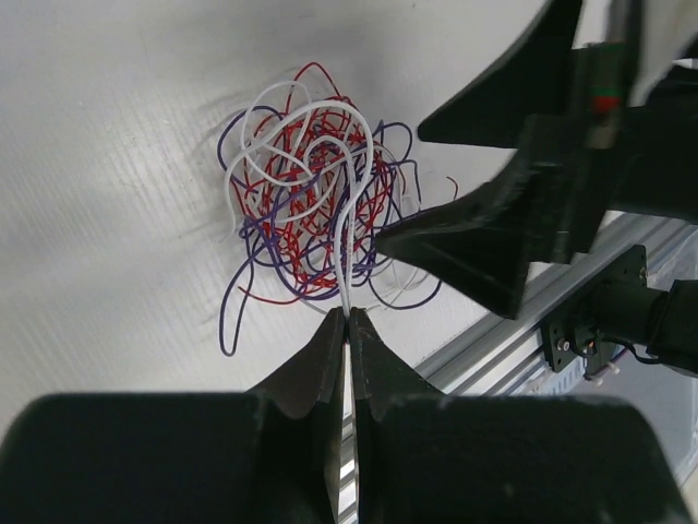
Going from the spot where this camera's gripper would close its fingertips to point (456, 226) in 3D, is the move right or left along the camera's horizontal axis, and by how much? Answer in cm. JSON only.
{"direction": "right", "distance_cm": 4.7}

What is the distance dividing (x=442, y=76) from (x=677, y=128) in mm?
195

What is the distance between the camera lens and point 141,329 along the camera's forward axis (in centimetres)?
24.0

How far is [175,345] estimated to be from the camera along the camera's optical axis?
0.252m

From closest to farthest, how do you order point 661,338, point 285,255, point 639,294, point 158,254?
point 158,254, point 285,255, point 661,338, point 639,294

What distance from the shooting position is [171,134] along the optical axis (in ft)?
0.751

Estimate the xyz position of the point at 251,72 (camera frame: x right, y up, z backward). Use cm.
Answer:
(-5.8, 11.3, -24.4)

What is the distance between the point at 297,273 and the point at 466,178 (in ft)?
0.542

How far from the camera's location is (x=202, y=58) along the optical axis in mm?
230

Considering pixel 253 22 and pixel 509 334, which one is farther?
pixel 509 334

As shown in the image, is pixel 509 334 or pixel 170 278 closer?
pixel 170 278

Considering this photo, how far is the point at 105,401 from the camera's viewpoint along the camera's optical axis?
0.034 metres

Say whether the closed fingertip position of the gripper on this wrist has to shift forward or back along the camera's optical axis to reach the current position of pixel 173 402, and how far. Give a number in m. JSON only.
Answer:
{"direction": "back", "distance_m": 0.116}

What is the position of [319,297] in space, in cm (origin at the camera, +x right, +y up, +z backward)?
(-2.2, -2.0, -29.3)

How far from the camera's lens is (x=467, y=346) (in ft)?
1.298

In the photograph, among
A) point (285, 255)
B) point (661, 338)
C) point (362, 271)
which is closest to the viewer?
point (285, 255)

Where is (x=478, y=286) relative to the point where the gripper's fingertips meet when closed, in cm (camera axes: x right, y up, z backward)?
(6.3, 0.9, -5.6)

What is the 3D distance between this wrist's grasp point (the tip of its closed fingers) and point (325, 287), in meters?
0.147

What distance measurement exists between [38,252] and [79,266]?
18 millimetres

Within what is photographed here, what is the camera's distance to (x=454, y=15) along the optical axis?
313mm

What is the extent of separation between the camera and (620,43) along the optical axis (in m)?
0.146

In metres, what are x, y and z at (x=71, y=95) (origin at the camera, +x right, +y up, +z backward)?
(-0.134, 0.083, -0.203)

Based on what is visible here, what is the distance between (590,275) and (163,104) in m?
0.456

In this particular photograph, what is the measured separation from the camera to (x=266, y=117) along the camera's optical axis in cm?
25.4

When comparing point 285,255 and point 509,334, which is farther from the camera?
point 509,334

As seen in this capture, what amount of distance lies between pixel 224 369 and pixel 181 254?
0.078 m

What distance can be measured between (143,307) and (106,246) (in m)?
0.039
